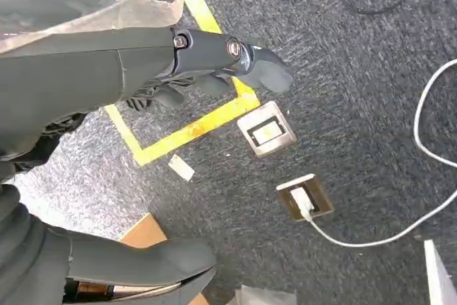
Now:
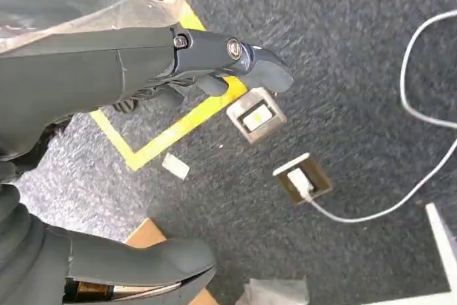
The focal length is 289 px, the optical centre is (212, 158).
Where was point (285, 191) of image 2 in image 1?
[286, 207]
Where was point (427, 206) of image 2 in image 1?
[426, 242]
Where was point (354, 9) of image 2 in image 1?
[378, 39]
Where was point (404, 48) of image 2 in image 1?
[423, 84]
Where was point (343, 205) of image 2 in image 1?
[341, 228]
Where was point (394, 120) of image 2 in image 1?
[404, 154]
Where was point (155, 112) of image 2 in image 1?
[167, 113]
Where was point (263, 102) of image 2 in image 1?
[274, 119]
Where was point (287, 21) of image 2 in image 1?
[308, 42]
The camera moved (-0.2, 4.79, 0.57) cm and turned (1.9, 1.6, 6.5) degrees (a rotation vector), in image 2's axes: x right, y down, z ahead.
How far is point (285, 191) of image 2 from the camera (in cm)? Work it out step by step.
Same point in image 1: (286, 207)
Lens distortion: small
Corrected for the turn = (286, 207) rotated by (-1.9, -1.6, -6.5) degrees = (283, 208)
Shift in y = 208 - 191 = 17 px
Pixels from centre = 208 - 158 = 50 px
Depth = (focal length · move down - pixels from centre · move ahead) / shift = (289 · 4.79 - 50 · 0.57) / 17 = (1384.31 - 28.5) / 17 = 1355.81 / 17 = 79.8 cm
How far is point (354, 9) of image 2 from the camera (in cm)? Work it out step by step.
Same point in image 1: (378, 39)
Lens distortion: small
Corrected for the turn = (378, 39) rotated by (-1.9, -1.6, -6.5) degrees = (352, 35)
Shift in y = 35 - 9 = 26 px
Pixels from centre = 35 - 158 = -123 px
Depth = (focal length · move down - pixels from centre · move ahead) / shift = (289 · 4.79 - (-123) · 0.57) / 26 = (1384.31 - (-70.11)) / 26 = 1454.42 / 26 = 55.9 cm
